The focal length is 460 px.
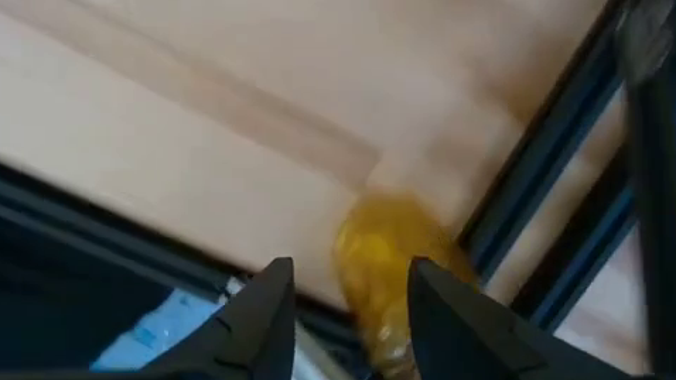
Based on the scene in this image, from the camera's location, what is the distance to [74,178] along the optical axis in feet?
0.831

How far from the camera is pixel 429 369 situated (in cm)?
9.9

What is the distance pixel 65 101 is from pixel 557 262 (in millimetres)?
292

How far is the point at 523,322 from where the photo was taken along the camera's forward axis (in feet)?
0.232

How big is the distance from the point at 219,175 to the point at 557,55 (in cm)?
19.0

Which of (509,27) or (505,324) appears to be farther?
(509,27)

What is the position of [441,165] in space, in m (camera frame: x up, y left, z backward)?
(0.013, -0.057, -0.258)

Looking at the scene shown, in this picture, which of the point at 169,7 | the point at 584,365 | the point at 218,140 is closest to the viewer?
the point at 584,365

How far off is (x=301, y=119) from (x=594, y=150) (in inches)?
6.30

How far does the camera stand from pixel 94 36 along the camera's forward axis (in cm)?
22.9

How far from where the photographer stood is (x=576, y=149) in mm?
247

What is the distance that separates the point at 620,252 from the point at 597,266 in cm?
1.8

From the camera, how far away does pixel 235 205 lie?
261 millimetres

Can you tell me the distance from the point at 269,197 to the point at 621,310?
229 mm

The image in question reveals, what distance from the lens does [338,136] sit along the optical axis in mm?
250

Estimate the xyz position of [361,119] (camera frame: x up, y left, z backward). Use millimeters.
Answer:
(38, -12, -248)

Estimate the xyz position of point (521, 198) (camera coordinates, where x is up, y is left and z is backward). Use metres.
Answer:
(-0.005, -0.099, -0.253)

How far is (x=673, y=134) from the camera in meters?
0.163

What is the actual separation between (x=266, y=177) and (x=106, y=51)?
10.6cm

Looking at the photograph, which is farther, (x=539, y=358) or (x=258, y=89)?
(x=258, y=89)

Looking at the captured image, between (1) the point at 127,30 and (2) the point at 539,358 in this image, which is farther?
(1) the point at 127,30

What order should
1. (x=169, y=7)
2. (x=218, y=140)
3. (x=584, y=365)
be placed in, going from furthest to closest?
(x=218, y=140)
(x=169, y=7)
(x=584, y=365)

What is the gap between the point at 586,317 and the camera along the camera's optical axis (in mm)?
291
